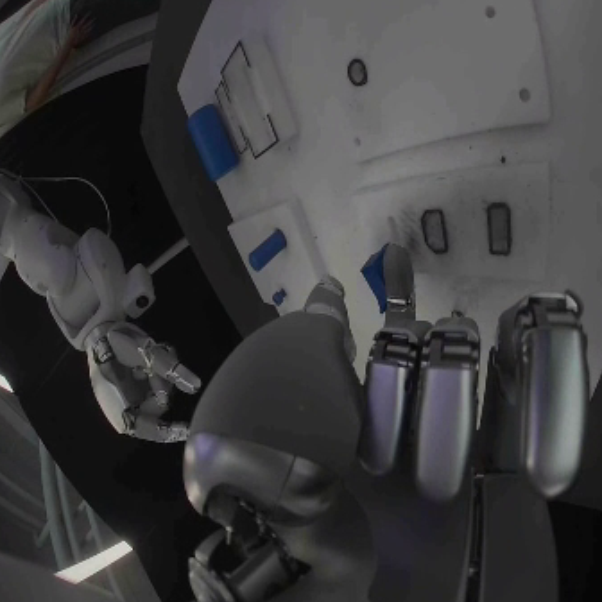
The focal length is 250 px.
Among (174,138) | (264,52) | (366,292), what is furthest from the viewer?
(174,138)

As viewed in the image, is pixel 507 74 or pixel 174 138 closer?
pixel 507 74

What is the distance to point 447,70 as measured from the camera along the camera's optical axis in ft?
0.257

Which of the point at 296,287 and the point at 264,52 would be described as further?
the point at 296,287

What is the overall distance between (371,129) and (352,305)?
0.488ft

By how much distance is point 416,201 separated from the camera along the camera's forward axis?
128 millimetres

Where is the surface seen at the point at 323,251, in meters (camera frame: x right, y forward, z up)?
(0.021, 0.236, 0.038)

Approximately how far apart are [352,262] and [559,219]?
6.39 inches

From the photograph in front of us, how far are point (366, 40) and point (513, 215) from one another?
0.348ft

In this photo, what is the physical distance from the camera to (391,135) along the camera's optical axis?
118 mm

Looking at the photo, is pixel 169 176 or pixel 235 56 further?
pixel 169 176

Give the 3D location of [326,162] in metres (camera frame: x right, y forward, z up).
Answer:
(0.017, 0.174, 0.084)

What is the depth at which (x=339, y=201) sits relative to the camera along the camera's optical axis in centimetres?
18.5

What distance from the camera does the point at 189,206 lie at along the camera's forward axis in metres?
0.502

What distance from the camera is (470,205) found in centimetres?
10.4

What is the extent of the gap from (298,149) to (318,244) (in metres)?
0.076

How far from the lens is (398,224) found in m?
0.147

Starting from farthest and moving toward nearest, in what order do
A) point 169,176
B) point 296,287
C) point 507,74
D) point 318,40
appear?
point 169,176, point 296,287, point 318,40, point 507,74

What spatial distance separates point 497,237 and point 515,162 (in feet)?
0.111

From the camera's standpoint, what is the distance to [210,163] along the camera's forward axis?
236 mm

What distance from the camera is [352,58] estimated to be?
0.354 ft

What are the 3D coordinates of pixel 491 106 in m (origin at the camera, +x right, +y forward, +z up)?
(0.080, 0.072, 0.070)

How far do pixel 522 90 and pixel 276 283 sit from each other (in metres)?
0.289
